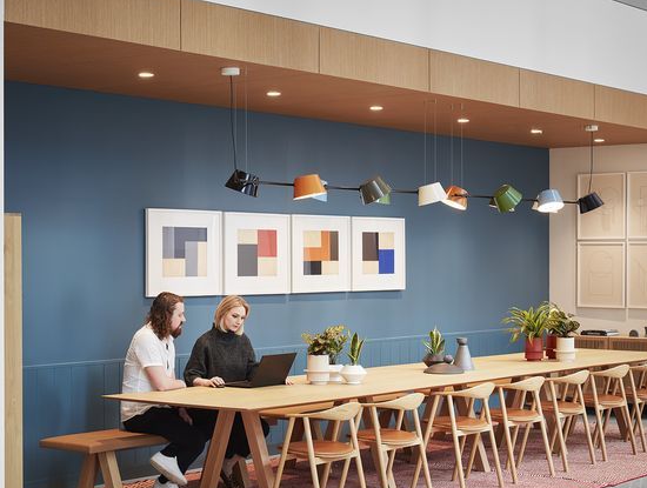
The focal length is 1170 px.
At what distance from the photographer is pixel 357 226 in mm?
10483

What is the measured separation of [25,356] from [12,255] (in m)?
2.03

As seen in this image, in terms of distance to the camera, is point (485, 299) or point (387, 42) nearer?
point (387, 42)

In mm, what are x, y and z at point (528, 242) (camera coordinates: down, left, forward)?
(-13, -2240, 12685)

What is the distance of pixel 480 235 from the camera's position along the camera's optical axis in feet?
39.5

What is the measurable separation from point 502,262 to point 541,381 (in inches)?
156

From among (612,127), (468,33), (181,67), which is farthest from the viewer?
(612,127)

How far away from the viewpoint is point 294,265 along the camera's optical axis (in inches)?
388

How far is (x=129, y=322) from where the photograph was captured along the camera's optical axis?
8623mm

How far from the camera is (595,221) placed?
12.6m

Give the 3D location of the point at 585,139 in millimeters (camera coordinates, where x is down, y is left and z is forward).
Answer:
(-1074, -2684, 11921)

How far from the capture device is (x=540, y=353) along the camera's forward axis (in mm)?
9822

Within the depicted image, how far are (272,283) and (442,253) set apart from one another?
2.48 m

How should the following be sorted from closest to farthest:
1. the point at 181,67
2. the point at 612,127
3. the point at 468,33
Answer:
the point at 181,67
the point at 468,33
the point at 612,127

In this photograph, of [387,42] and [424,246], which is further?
[424,246]

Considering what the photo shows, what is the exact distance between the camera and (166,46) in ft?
22.1

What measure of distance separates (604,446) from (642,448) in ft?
2.45

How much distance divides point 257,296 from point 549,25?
3.36 meters

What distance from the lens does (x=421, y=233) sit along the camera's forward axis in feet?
37.1

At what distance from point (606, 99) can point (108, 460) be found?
563cm

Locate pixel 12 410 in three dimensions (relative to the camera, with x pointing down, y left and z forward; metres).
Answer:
(0.87, 1.62, 6.14)

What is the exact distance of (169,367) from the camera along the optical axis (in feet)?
26.2

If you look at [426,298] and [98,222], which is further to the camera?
[426,298]
